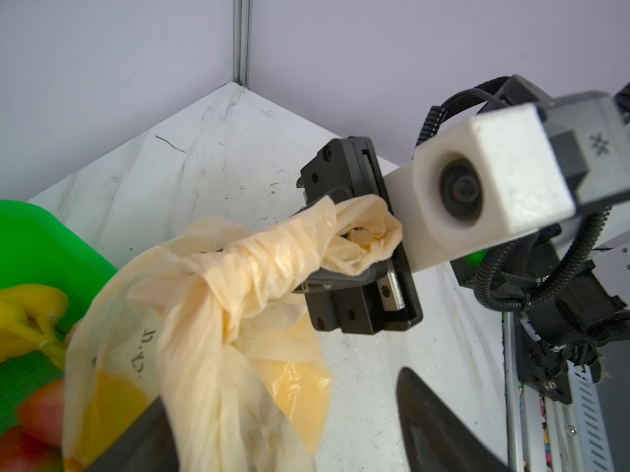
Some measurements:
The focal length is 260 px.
Q1. Which object has the greater depth, the plastic bag seen at (223, 294) or the spot at pixel (91, 90)?
A1. the spot at pixel (91, 90)

Q2. What's the z-distance of the spot at pixel (426, 41) from the camera?
A2. approx. 0.523 m

Q3. The spot at pixel (128, 234) is how far from the camera?
A3. approx. 0.365 m

Q4. How far away does the spot at pixel (420, 433) sit from the point where this was shot?
A4. approx. 0.082 m

Q5. 0.3 m — is the spot at pixel (122, 44) closer than that to the camera? Reply YES or NO.
A5. NO

Q6. what is distance of the spot at pixel (331, 144) to the camera
A6. approx. 0.141 m

Q7. Quick check: how far is the spot at pixel (122, 44) from the plastic bag seen at (223, 294)?
A7. approx. 0.526 m

Q8. How far is it from the spot at pixel (314, 120) over to the spot at pixel (91, 90)?
A8. approx. 0.477 m

